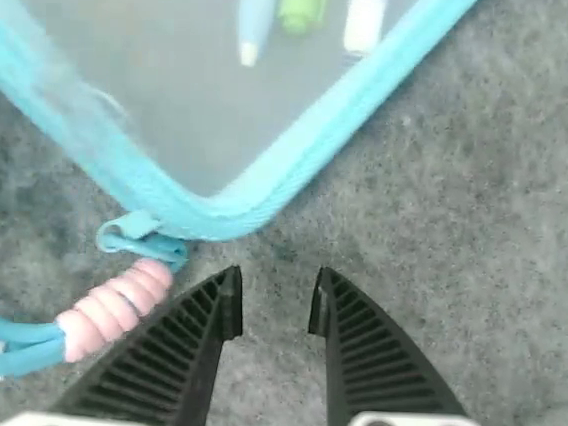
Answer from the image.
which of the spot at pixel (394, 414) and the spot at pixel (423, 203) does the camera see from farther away
I'd go with the spot at pixel (423, 203).

In three-dimensional space, how far apart are the spot at pixel (318, 405) and the spot at pixel (545, 365) (cm)?
Approximately 8.8 cm.

So how far away from us is the spot at pixel (545, 365) in this picture (cm)?
Maybe 17.1 cm.

Need depth of the spot at pixel (318, 405) from the camera. In cm, please.
Roughly 15.8 cm from the viewpoint.

Could you estimate how far the spot at pixel (394, 119) is from the camera (cm)?
About 15.8 cm.

